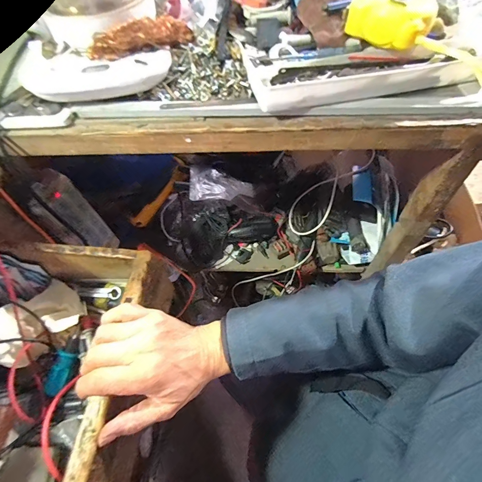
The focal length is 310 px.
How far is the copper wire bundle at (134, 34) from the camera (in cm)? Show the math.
Edges: (86, 51), (190, 28)
Real size ≈ 12.4 cm
Size in the image = √((190 - 86)² + (51 - 28)²) = 107 px
Distance from the camera = focal length × real size / size in the image = 310 × 12.4 / 107 = 35.9 cm
